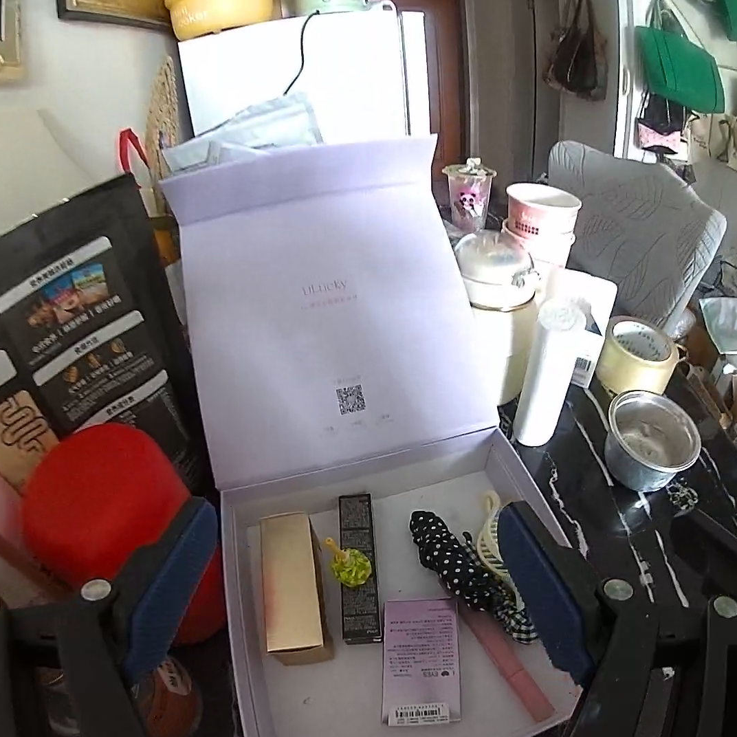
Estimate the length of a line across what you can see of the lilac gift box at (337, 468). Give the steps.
Physical span ≈ 22.5 cm
Edge pixels: (217, 486), (509, 443)
Span in pixels = √((509 - 217)² + (486 - 443)²) = 295 px
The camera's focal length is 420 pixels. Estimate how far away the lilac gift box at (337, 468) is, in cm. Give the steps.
Distance = focal length · physical span / span in pixels = 420 · 22.5 / 295 = 32.0 cm
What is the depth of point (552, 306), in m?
0.315
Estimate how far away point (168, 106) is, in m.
0.449
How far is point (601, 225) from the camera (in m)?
0.617
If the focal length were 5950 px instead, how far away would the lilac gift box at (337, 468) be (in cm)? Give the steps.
Distance = focal length · physical span / span in pixels = 5950 · 22.5 / 295 = 453.8 cm
